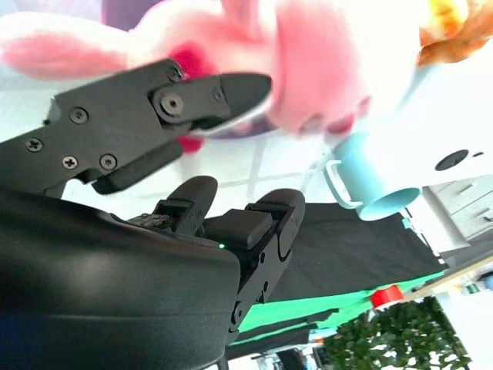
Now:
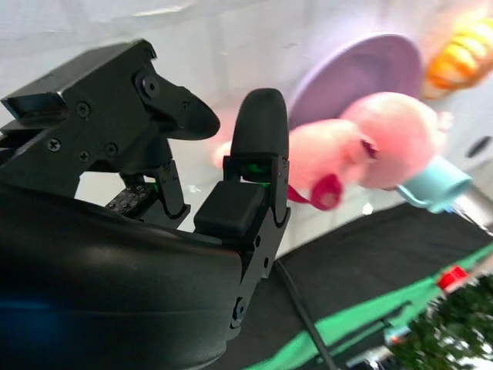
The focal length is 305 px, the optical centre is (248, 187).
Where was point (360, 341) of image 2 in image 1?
[280, 334]
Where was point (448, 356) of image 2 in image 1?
[374, 360]
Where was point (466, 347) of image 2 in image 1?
[394, 356]
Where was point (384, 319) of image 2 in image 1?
[309, 321]
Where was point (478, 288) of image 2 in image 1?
[421, 306]
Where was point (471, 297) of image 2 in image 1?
[412, 313]
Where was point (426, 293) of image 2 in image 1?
[356, 306]
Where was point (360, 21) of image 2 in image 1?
out of view
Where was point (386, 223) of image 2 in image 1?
[336, 223]
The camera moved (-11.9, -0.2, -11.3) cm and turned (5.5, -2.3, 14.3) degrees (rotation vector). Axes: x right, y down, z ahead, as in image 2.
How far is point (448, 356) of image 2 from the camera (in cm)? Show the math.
Same point in image 1: (374, 360)
Lens distortion: small
With the camera's turn undone = (374, 360) rotated by (-5.5, 2.3, -14.3) degrees = (442, 363)
Disparity in y = 363 - 356 = 7 px, too small to triangulate
Estimated depth ~ 287.5 cm
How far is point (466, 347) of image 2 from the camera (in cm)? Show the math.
Same point in image 1: (394, 356)
Lens distortion: small
With the camera's turn undone = (394, 356) rotated by (-5.5, 2.3, -14.3) degrees = (462, 353)
Disparity in y = 353 - 347 = 6 px, too small to triangulate
Estimated depth ~ 282.3 cm
